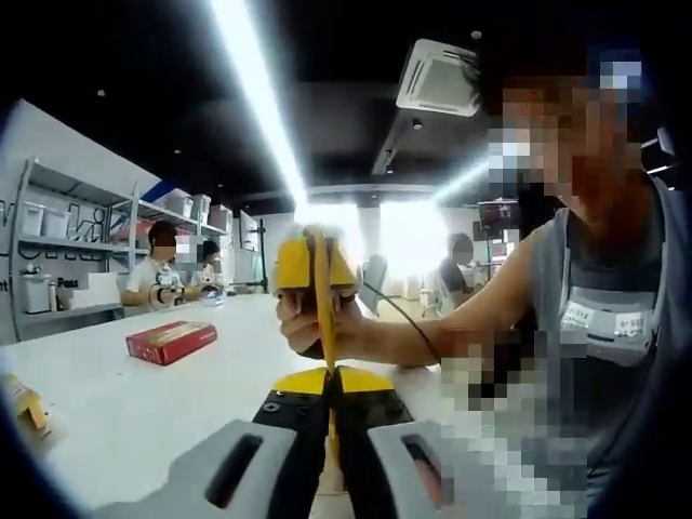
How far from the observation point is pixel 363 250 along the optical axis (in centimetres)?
488.4

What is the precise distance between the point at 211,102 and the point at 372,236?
4.003 m

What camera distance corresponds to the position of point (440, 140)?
9.746ft

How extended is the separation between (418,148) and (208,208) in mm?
3614

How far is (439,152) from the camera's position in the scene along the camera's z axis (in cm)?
337.6

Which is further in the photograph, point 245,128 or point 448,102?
point 245,128

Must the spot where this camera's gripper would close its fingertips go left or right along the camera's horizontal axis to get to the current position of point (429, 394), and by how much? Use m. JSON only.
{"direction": "right", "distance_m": 0.129}

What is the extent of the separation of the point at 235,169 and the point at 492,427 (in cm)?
415.1

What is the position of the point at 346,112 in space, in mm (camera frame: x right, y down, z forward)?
(77, -1881, 2440)

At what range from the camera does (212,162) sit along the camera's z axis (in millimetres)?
2965

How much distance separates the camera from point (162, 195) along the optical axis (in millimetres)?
2611

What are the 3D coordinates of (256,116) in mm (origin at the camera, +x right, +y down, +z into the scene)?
(-999, -1749, 2200)

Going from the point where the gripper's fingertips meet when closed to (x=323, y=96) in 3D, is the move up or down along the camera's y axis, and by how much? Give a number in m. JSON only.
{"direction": "up", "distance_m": 1.935}

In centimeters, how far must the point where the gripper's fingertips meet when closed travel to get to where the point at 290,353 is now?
42.1

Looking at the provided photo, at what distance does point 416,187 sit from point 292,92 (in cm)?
331.0

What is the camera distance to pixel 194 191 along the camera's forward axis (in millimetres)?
3308

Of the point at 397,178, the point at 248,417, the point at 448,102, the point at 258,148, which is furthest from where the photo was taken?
the point at 397,178

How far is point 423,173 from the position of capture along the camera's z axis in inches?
167.86

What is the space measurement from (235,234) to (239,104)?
2992 mm

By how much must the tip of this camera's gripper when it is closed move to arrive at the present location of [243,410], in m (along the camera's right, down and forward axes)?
(-0.132, 0.156, 0.126)

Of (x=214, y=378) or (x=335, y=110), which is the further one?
(x=335, y=110)

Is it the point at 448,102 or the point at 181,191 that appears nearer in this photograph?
the point at 448,102

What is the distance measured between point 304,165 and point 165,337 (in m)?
3.884

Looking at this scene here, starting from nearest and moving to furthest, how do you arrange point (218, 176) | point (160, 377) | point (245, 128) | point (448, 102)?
point (160, 377)
point (448, 102)
point (245, 128)
point (218, 176)

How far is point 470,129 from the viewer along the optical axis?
99.59 inches

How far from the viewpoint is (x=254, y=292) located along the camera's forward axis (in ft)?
7.149

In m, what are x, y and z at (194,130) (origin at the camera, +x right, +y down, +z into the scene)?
(-1.841, -1.665, 2.085)
